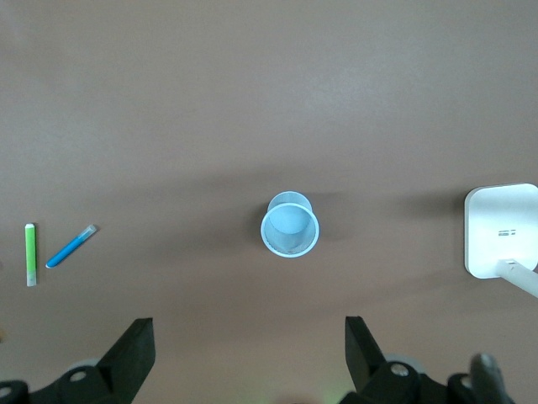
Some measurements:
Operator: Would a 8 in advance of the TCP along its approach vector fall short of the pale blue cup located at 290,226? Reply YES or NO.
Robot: YES
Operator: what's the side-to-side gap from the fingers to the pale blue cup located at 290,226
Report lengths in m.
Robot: Roughly 0.05 m right for the pale blue cup located at 290,226.
